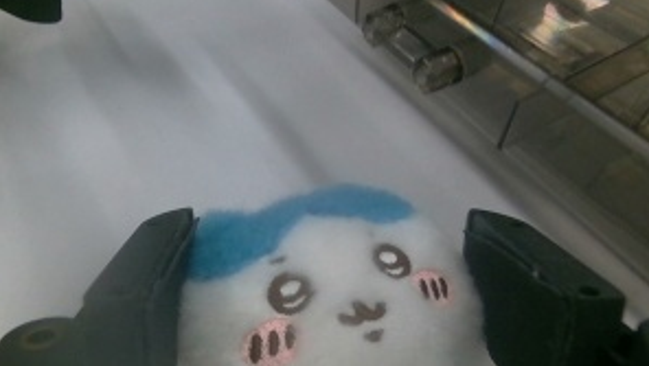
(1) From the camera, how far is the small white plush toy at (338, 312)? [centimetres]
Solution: Around 6.9 centimetres
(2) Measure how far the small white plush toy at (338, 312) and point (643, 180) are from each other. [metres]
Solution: Around 0.071 metres
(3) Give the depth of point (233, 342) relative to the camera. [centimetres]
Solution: Around 6.7 centimetres
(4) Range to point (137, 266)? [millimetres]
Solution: Around 67 millimetres
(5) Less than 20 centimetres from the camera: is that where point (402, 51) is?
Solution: Yep
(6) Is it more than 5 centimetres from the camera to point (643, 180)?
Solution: Yep
